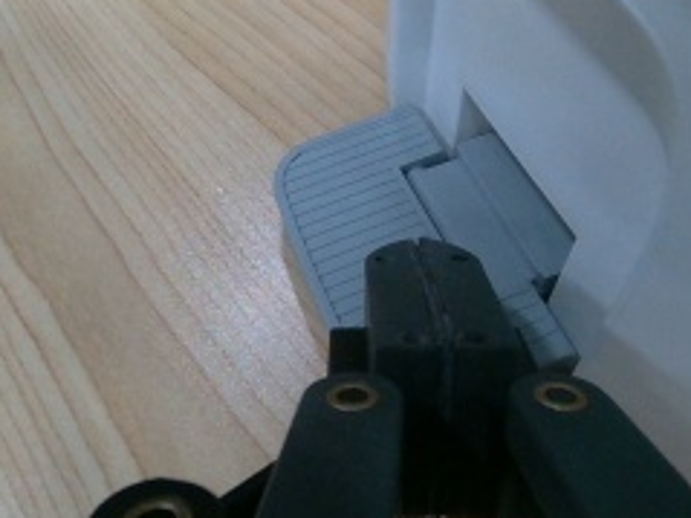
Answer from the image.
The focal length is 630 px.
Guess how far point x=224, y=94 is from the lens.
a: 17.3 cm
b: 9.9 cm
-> a
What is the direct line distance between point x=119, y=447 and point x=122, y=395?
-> 1.0 cm
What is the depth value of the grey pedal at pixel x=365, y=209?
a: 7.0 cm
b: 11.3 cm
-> b
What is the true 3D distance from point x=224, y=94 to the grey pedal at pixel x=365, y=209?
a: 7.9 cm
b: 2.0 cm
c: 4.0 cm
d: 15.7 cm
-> a
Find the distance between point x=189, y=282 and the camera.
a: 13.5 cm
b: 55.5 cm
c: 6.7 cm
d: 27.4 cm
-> a
